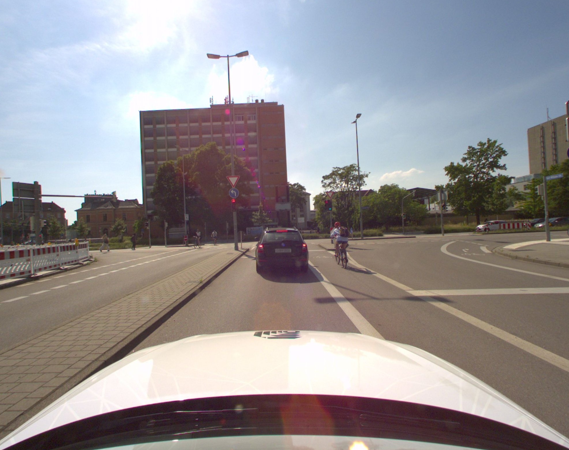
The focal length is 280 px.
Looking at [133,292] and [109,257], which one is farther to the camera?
[109,257]

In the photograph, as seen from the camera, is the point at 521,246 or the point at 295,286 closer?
the point at 295,286

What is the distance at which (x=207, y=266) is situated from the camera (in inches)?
390

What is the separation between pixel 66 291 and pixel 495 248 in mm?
18434

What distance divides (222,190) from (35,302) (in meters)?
49.3

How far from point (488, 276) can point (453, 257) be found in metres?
4.34

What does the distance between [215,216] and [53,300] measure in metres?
48.6

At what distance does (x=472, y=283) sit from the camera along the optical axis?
7.10m

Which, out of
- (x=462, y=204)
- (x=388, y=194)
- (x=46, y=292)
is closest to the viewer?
(x=46, y=292)

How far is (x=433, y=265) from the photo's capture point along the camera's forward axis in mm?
10282

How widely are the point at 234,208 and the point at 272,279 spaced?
49.3 meters

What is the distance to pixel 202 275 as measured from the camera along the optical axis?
307 inches

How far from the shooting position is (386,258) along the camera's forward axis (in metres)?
12.5

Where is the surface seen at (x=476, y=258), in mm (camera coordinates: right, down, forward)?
(7749, 1353, 11721)

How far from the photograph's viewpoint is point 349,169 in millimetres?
70411

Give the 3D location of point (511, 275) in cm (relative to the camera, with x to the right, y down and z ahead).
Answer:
(629, 139, 810)

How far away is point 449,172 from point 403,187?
951 cm

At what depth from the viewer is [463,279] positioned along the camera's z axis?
778 centimetres

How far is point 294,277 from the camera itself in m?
8.24

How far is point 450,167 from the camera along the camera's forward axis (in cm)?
5041

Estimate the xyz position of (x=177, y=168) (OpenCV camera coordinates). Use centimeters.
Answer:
(-2110, -1093, 5392)

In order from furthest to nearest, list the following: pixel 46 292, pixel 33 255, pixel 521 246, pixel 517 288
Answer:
pixel 521 246, pixel 33 255, pixel 46 292, pixel 517 288

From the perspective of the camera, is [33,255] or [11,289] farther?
[33,255]
